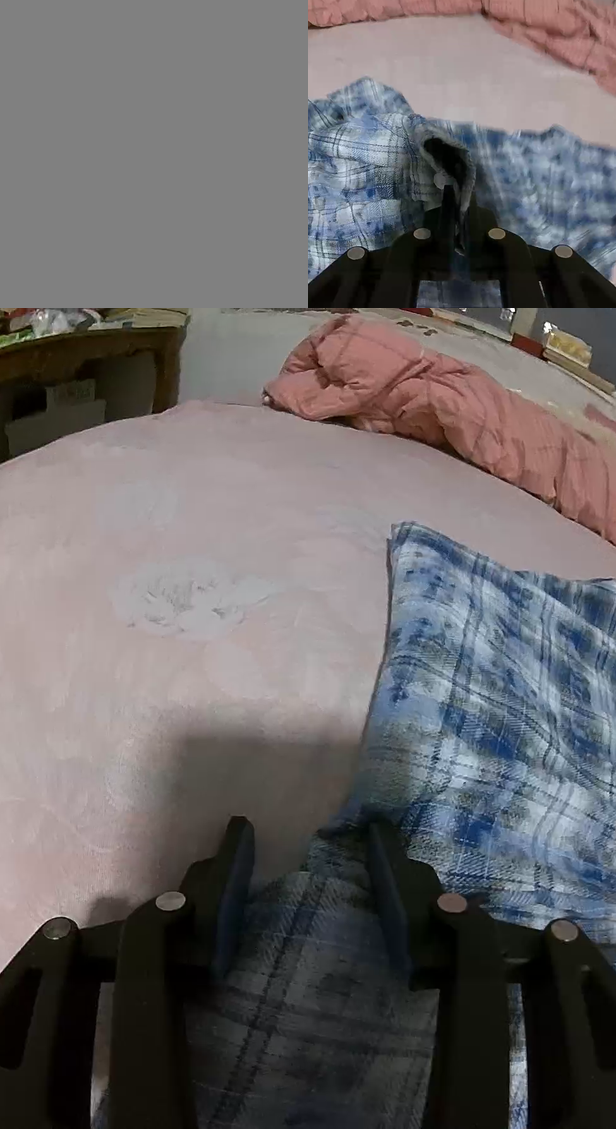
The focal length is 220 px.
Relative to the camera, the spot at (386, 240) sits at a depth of 20.5 cm.
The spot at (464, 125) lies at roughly 29.5 cm from the camera.
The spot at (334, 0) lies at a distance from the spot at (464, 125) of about 62.8 cm.
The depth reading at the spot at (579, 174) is 28.6 cm.
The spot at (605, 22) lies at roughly 45.4 cm from the camera.
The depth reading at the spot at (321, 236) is 19.5 cm.
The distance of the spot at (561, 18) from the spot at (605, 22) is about 16.5 cm.
